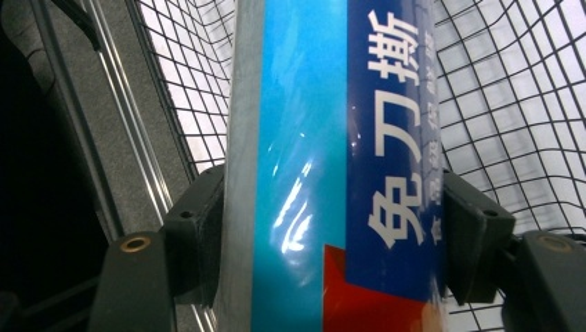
> Which is closer to where the photo was taken from, pixel (571, 111) or pixel (60, 158)?
Pixel (571, 111)
> For this image, is pixel (119, 192) less than 2000mm away from the camera?
Yes
> How far off is pixel (478, 231) from whoever took this picture?
68mm
> Estimate the distance between the camera and pixel (116, 116).
1036mm
> Relative to the camera, is pixel (130, 42) farther off than pixel (343, 155)?
Yes
